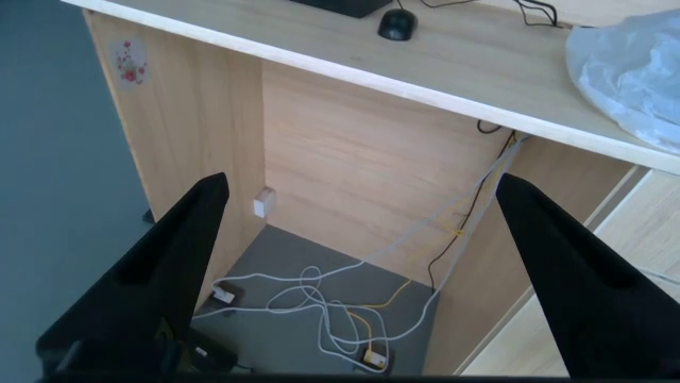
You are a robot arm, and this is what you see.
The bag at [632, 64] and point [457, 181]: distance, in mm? around 628 millimeters
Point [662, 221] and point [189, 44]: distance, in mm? around 799 millimeters
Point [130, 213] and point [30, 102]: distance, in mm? around 865 millimeters
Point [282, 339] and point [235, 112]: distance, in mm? around 736 millimeters
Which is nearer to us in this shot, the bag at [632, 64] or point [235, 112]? the bag at [632, 64]
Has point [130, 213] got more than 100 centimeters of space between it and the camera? yes
